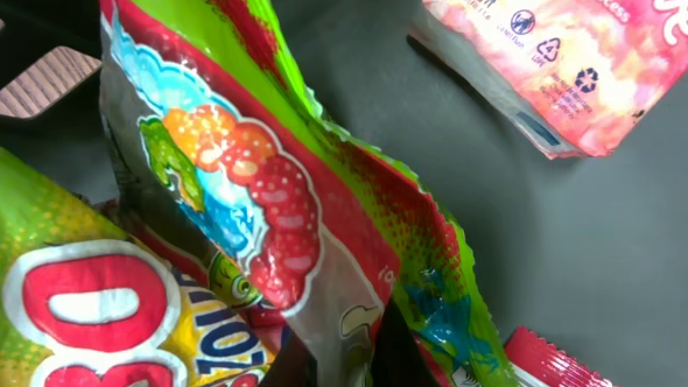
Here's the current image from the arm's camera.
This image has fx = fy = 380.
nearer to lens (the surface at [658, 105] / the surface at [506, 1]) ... surface at [506, 1]
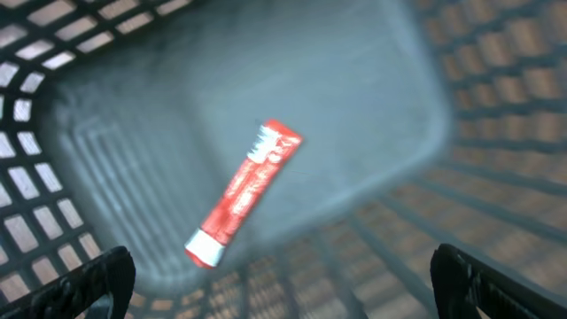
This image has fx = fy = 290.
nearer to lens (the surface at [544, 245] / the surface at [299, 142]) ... surface at [544, 245]
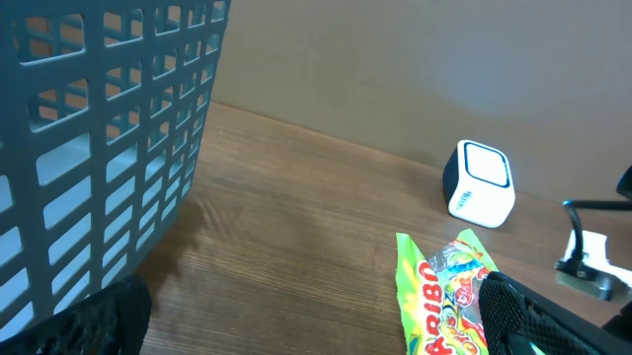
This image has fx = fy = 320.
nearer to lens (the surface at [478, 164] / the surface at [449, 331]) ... surface at [449, 331]
